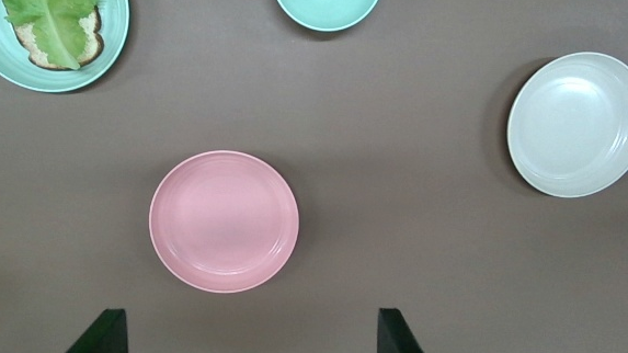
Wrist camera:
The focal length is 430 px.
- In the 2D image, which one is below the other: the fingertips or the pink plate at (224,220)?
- the fingertips
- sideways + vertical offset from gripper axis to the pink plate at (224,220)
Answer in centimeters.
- 6.9 cm left / 6.3 cm down
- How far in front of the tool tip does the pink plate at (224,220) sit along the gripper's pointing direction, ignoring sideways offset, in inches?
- about 16.5 in
